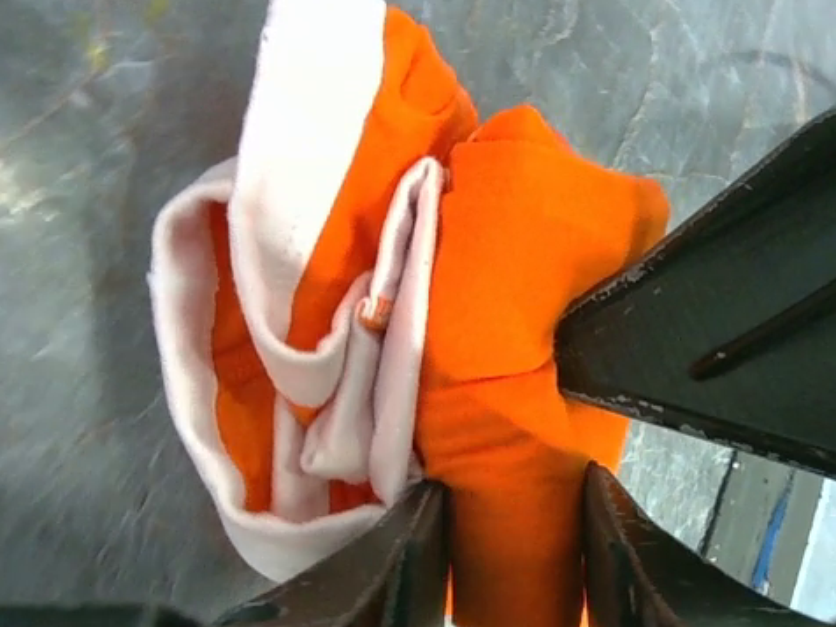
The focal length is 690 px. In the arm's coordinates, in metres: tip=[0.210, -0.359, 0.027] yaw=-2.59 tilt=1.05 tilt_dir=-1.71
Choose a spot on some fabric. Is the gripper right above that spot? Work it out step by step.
Fabric: at (366, 280)
Going straight down, the gripper lands at: (515, 478)
Offset right in the image ≈ -0.035 m
Offset up in the image ≈ 0.042 m
Image right, in the arm's axes = (cos(yaw), sin(yaw)) = (cos(-2.59), sin(-2.59)) = (-0.852, -0.524)
Image up, in the arm's axes = (-sin(yaw), cos(yaw)) = (0.524, -0.852)
Move = offset right × image right + offset up × image up = -0.035 × (-0.852, -0.524) + 0.042 × (0.524, -0.852) = (0.052, -0.017) m
Target = tip + move = (0.210, -0.359) + (0.052, -0.017) = (0.262, -0.376) m
Length of the move = √(0.052² + (-0.017)²) = 0.055 m
Lined up (within 0.02 m)? 0.055 ≥ 0.02, so no
